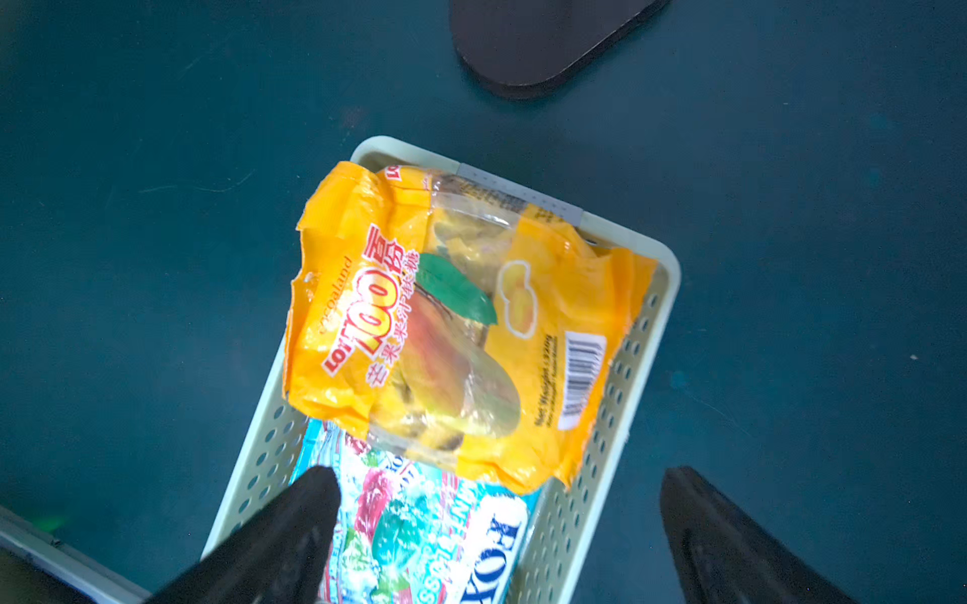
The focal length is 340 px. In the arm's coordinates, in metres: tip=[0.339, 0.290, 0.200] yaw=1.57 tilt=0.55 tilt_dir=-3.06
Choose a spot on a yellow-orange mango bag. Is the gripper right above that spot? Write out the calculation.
Yellow-orange mango bag: pixel (461, 315)
Going straight down, the gripper lands at: (503, 422)
Offset right in the image ≈ -0.020 m
Offset up in the image ≈ 0.047 m
Image right, in the arm's axes = (cos(yaw), sin(yaw)) = (cos(1.57), sin(1.57)) = (0.001, 1.000)
Image up, in the arm's axes = (-sin(yaw), cos(yaw)) = (-1.000, 0.001)
Move = offset right × image right + offset up × image up = -0.020 × (0.001, 1.000) + 0.047 × (-1.000, 0.001) = (-0.047, -0.020) m
Target = tip + move = (0.339, 0.290) + (-0.047, -0.020) = (0.292, 0.270) m
Length of the move = √((-0.047)² + (-0.020)²) = 0.051 m
Lined up (within 0.02 m)? 0.051 ≥ 0.02, so no
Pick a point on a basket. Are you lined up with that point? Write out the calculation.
Basket: pixel (565, 519)
Going straight down, the gripper lands at: (503, 422)
Offset right in the image ≈ 0.039 m
Offset up in the image ≈ -0.074 m
Image right, in the arm's axes = (cos(yaw), sin(yaw)) = (cos(1.57), sin(1.57)) = (0.001, 1.000)
Image up, in the arm's axes = (-sin(yaw), cos(yaw)) = (-1.000, 0.001)
Move = offset right × image right + offset up × image up = 0.039 × (0.001, 1.000) + (-0.074) × (-1.000, 0.001) = (0.074, 0.039) m
Target = tip + move = (0.339, 0.290) + (0.074, 0.039) = (0.413, 0.329) m
Length of the move = √(0.074² + 0.039²) = 0.084 m
Lined up (within 0.02 m)? 0.084 ≥ 0.02, so no
